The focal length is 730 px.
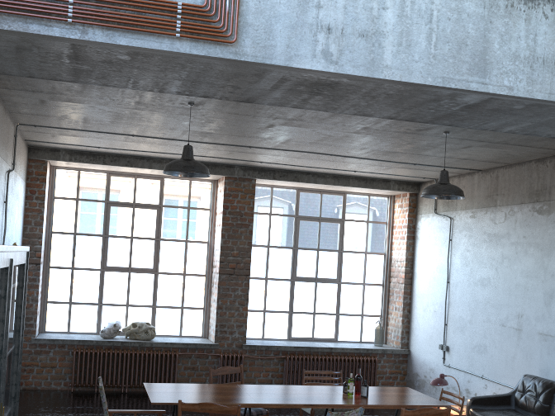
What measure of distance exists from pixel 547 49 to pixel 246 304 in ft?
28.4

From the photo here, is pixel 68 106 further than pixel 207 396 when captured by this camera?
Yes

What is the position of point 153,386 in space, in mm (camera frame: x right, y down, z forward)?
(-1313, 1888, 7654)

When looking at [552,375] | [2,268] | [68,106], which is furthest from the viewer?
[552,375]

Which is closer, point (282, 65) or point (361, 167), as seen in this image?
point (282, 65)

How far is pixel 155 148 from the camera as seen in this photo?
1115cm

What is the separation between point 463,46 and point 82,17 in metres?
2.27

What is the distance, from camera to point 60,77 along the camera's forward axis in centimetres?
489

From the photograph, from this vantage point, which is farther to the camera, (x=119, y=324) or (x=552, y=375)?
(x=119, y=324)

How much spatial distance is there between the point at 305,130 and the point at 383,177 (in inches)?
177

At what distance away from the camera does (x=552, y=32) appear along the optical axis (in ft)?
15.5

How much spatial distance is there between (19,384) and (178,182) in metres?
7.93

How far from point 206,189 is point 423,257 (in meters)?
4.10

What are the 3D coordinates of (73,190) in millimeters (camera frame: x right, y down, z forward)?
(-3535, -304, 12766)

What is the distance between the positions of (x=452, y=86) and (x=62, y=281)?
9617mm

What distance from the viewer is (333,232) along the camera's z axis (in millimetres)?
13897

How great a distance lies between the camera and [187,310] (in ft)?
43.1

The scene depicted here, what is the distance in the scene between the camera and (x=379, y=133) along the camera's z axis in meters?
8.79

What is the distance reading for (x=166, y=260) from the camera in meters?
13.1

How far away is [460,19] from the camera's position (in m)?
4.57

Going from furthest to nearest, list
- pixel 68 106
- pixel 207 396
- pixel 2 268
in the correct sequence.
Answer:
pixel 68 106
pixel 207 396
pixel 2 268

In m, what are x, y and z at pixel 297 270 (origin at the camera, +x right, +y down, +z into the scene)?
(0.38, 1.17, 13.69)

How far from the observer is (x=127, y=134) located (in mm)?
9997
